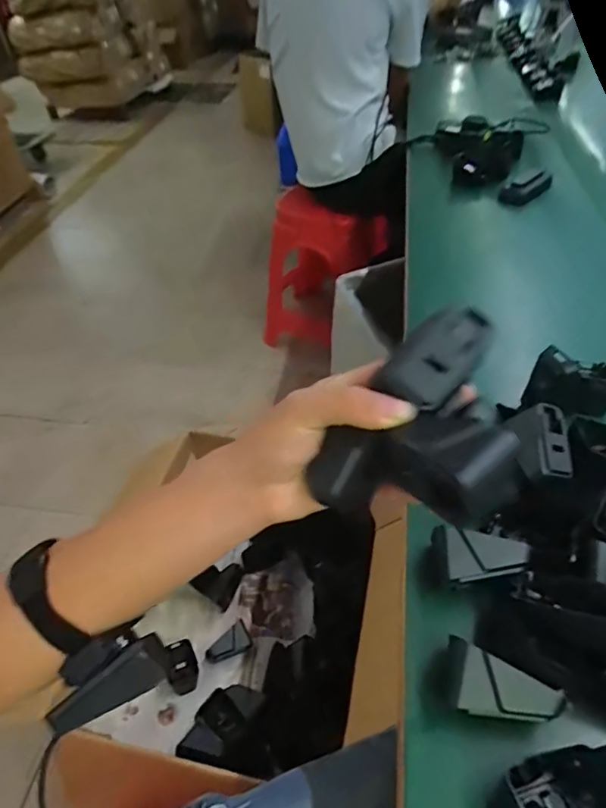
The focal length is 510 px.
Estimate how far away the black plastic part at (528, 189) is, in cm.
88.5
